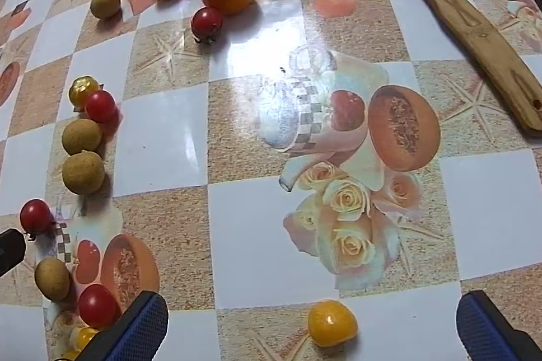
- A guess about which side of the yellow fruit at pixel (x=330, y=320) the red cherry tomato at pixel (x=96, y=305) is on turned out incorrect. Which side was guessed, right or left?
A. left
B. right
- B. right
- If objects were handed over in order from the top of the image to the bottom, which of the yellow fruit at pixel (x=330, y=320) or the tan fruit at pixel (x=84, y=169) would be handed over last?
A. the yellow fruit
B. the tan fruit
- A. the yellow fruit
- Starting at the tan fruit at pixel (x=84, y=169) in the picture, which horizontal direction leads toward the yellow fruit at pixel (x=330, y=320), right or left?
A. left
B. right
- B. right
- Scanning this photo from bottom to top, which do you reach first, the yellow fruit at pixel (x=330, y=320) or the tan fruit at pixel (x=84, y=169)?
A. the tan fruit
B. the yellow fruit
- B. the yellow fruit
